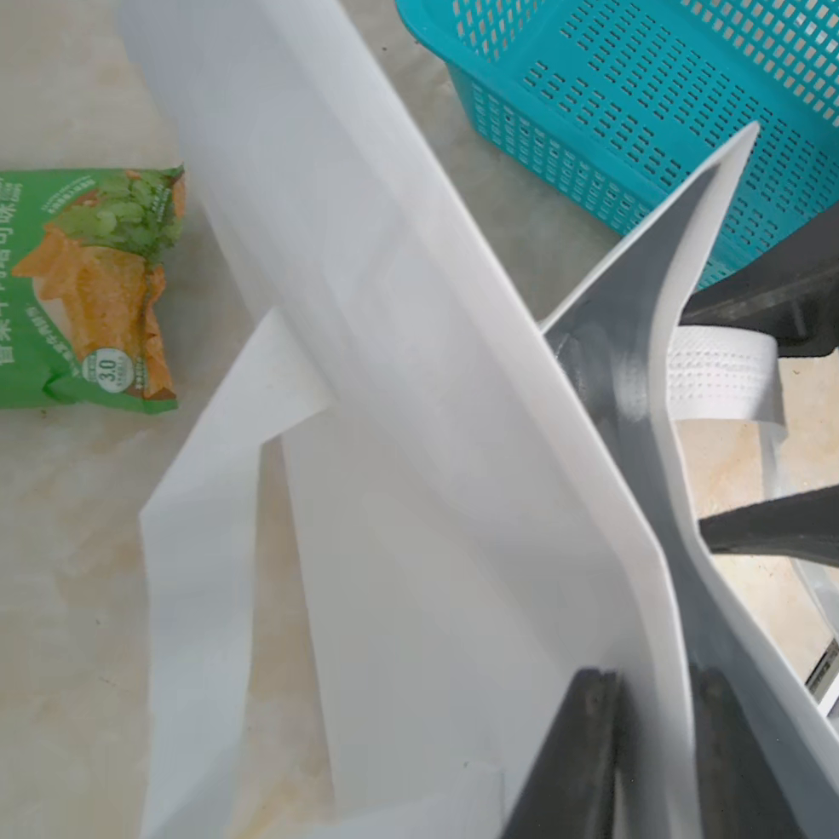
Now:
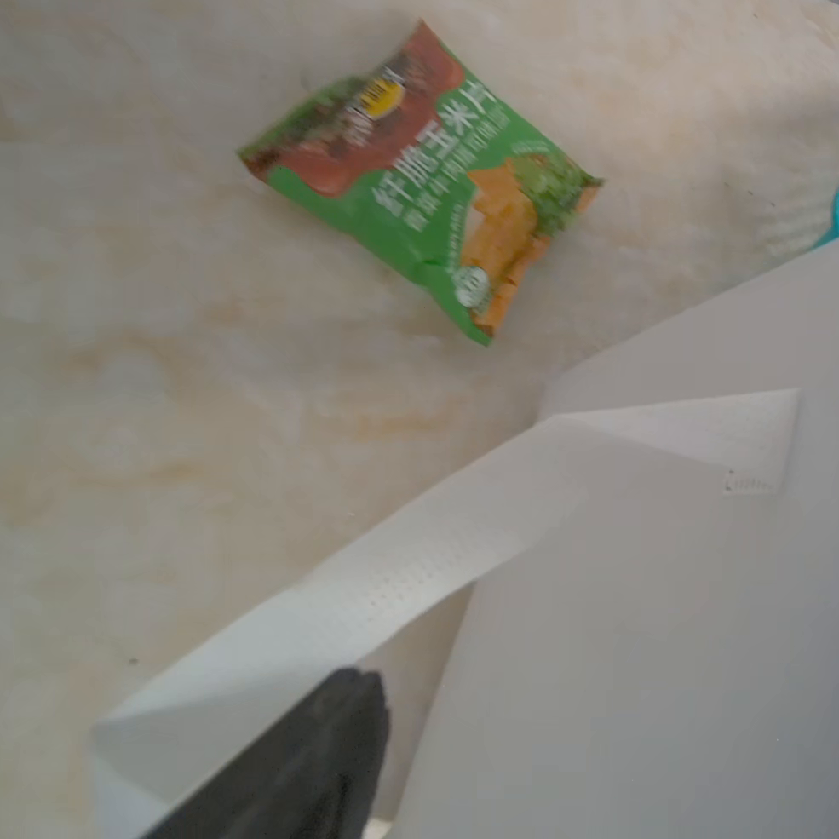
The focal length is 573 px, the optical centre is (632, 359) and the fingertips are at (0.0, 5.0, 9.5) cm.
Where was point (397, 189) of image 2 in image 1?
out of view
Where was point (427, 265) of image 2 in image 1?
[52, 383]
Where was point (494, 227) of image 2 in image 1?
[83, 301]
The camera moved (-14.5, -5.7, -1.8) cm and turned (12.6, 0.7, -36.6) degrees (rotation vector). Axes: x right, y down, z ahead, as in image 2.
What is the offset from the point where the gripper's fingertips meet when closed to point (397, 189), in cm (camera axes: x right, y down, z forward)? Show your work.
Match in image 1: out of view, so can't triangulate
Depth by eye ≈ 29.4 cm
Right of the camera ≈ -12.1 cm
Down from the camera ≈ -8.2 cm
From the fingertips = (right, down, depth) - fingertips = (-12.1, -8.2, 29.4) - (0.0, 5.0, 9.5) = (-12.1, -13.2, 19.9) cm
If I closed now, would that point be between the fingertips? no
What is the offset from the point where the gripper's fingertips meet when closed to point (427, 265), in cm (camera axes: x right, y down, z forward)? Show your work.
Match in image 1: (52, 383)
Lens distortion: small
Without the rotation = (52, 383) rotated by (-12.6, -0.7, 36.6) degrees = (119, 154)
Shift in x = 119 - 427 = -308 px
Pixels from centre = 119 - 632 = -513 px
Depth = (focal length * move right - pixels from centre * move ahead) / shift = (573 * (-14.5) - (-513) * (-1.8)) / (-308) = (-8308.5 - 923.4) / (-308) = -9231.9 / (-308) = 30.0 cm
Right of the camera ≈ -10.8 cm
Down from the camera ≈ -4.6 cm
From the fingertips = (right, down, depth) - fingertips = (-10.8, -4.6, 30.0) - (0.0, 5.0, 9.5) = (-10.8, -9.6, 20.5) cm
If I closed now, would that point be between the fingertips? no
